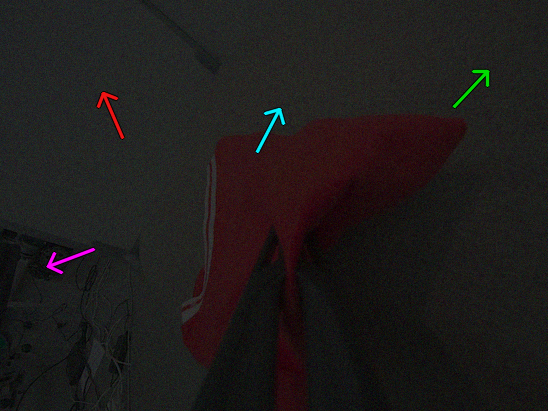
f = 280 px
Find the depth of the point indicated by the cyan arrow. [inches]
approximately 11.4 inches

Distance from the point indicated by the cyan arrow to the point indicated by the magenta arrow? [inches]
approximately 91.0 inches

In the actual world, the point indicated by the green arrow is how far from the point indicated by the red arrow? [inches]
approximately 45.0 inches

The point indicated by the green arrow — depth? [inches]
approximately 5.9 inches

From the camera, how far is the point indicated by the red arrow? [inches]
approximately 38.7 inches

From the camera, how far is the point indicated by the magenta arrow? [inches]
approximately 75.7 inches

